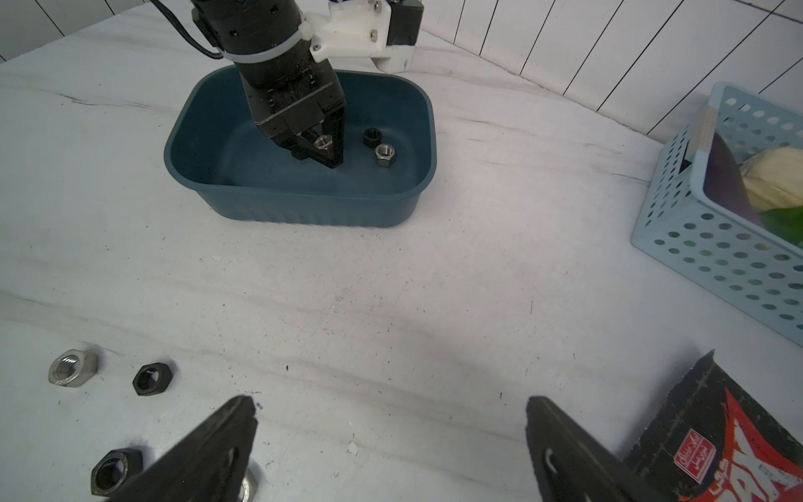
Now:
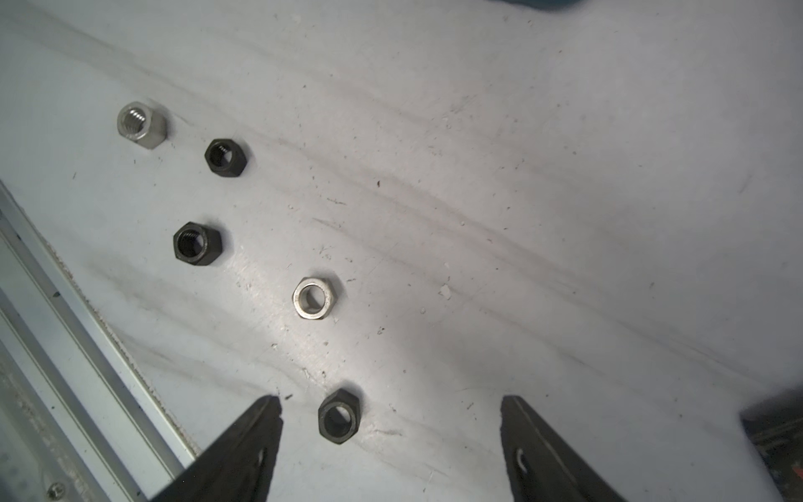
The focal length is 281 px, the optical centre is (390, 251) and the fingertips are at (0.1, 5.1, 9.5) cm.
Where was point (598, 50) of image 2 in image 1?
[422, 244]
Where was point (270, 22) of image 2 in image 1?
[196, 264]
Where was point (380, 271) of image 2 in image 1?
[295, 446]
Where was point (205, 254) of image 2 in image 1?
[125, 480]
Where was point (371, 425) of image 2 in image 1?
out of view
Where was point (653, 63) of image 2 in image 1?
[455, 246]
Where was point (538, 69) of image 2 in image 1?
[389, 262]
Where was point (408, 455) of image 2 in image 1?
out of view
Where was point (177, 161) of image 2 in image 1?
[105, 391]
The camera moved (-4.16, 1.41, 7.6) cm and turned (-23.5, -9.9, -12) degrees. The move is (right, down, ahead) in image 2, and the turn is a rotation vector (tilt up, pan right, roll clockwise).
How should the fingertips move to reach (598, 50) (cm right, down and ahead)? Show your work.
Same point in image 1: (422, 244)
Lens distortion: small
Without the rotation = (422, 244) rotated by (23.5, 9.9, 12) degrees = (493, 132)
Disparity in x = 493 - 598 = -105 px
Pixels from centre = 493 - 390 = 103 px
Depth = (focal length × move right - pixels from centre × move ahead) / disparity = (281 × (-4.16) - 103 × 7.6) / (-105) = (-1168.96 - 782.8) / (-105) = -1951.76 / (-105) = 18.6 cm
Right of the camera ≈ 13.8 cm
Down from the camera ≈ -12.4 cm
From the fingertips = (right, down, depth) - fingertips = (13.8, -12.4, 18.6) - (0.1, 5.1, 9.5) = (13.7, -17.5, 9.1) cm
If I closed now, would that point be between the fingertips? no
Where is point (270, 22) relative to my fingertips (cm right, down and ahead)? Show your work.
Same point in image 1: (196, 264)
Lens distortion: small, but non-square pixels can throw off triangulation
Estimated depth ≈ 19.6 cm
Right of the camera ≈ -8.4 cm
Down from the camera ≈ -14.9 cm
From the fingertips = (right, down, depth) - fingertips = (-8.4, -14.9, 19.6) - (0.1, 5.1, 9.5) = (-8.5, -20.0, 10.1) cm
If I closed now, would that point be between the fingertips? no
